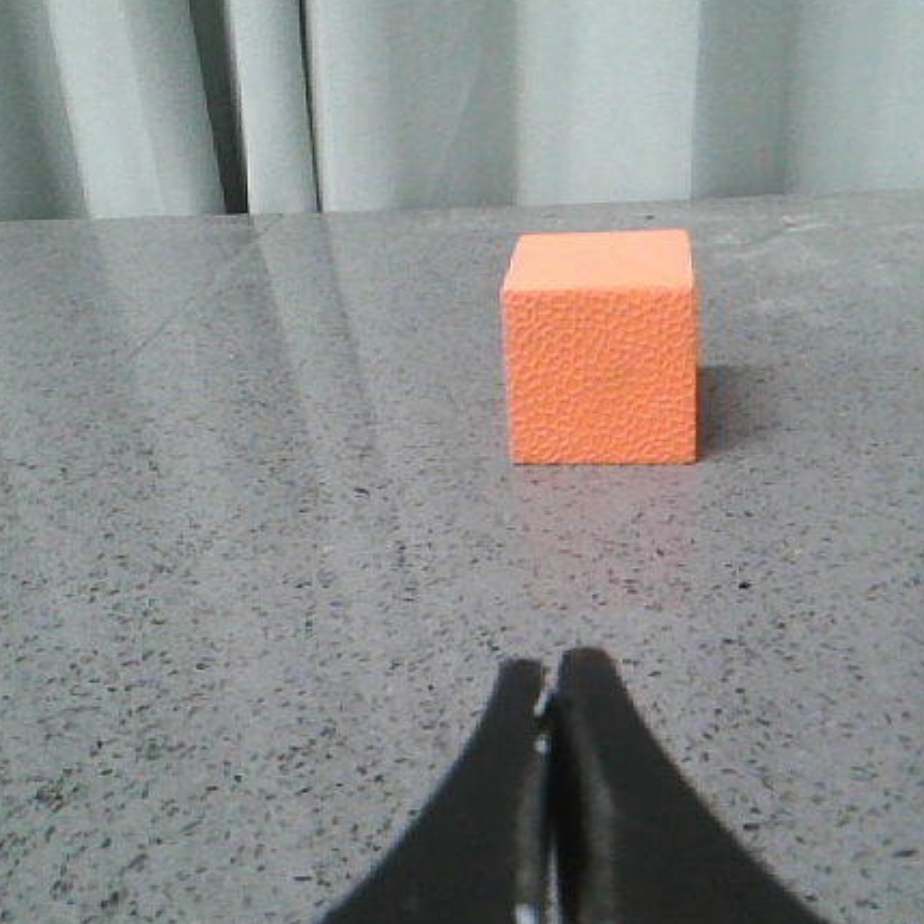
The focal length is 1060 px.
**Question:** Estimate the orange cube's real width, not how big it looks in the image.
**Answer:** Close to 6 cm.

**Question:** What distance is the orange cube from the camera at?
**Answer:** I'd estimate 32 cm.

